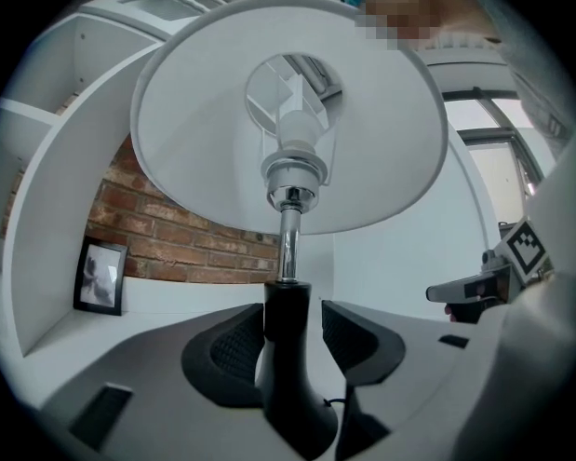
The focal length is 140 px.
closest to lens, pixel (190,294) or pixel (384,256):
Pixel (190,294).
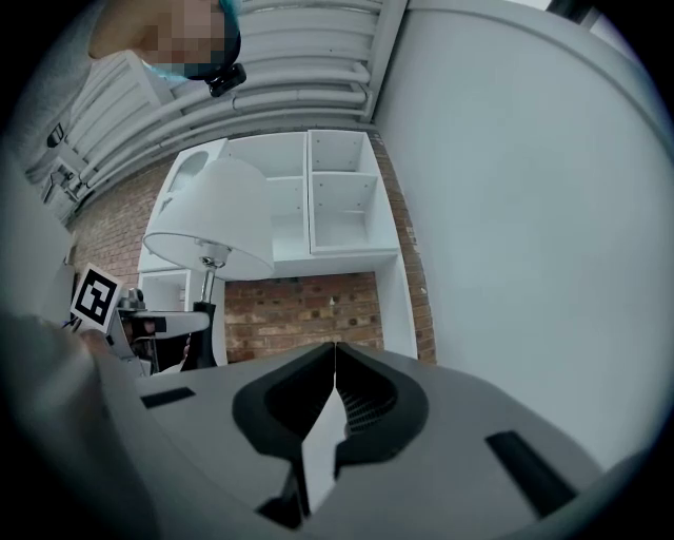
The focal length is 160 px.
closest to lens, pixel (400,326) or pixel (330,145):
Pixel (400,326).
